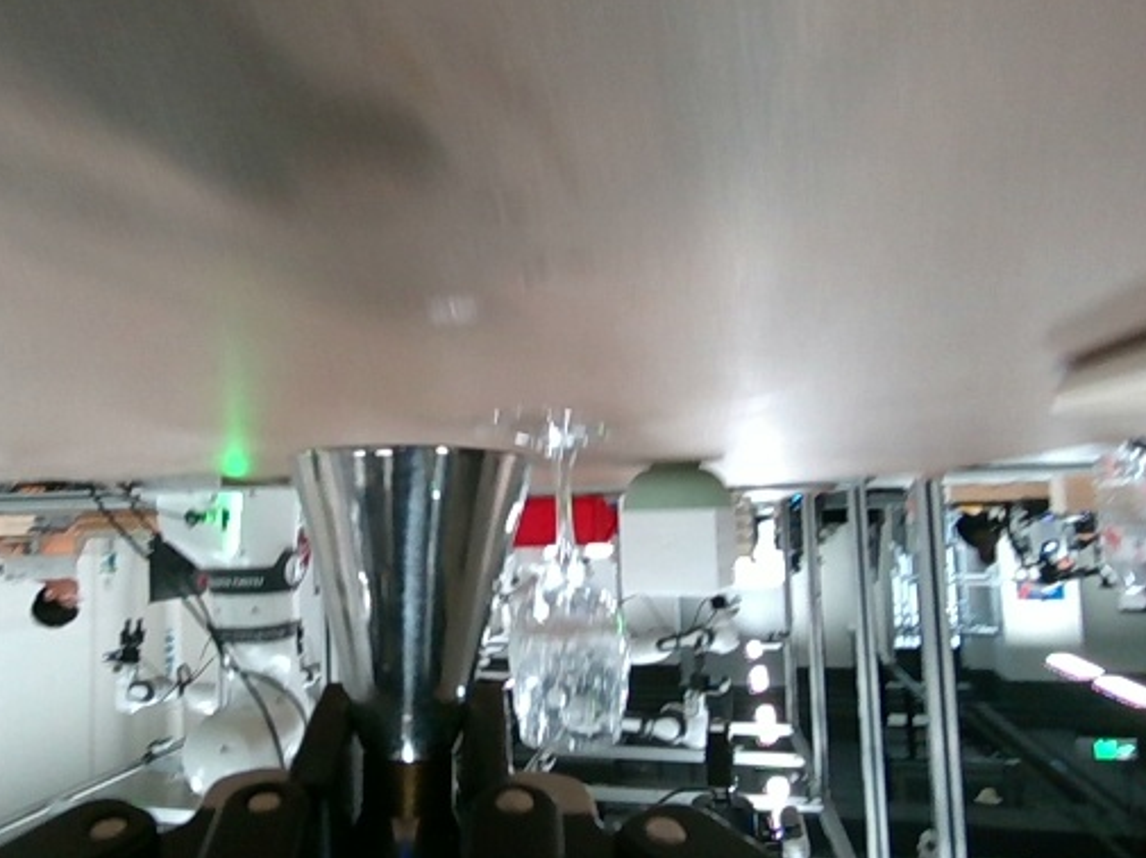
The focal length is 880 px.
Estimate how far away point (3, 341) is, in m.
0.248
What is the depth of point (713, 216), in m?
0.160
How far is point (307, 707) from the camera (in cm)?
120.9
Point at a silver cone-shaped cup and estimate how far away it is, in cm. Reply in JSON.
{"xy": [409, 523], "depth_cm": 12.9}
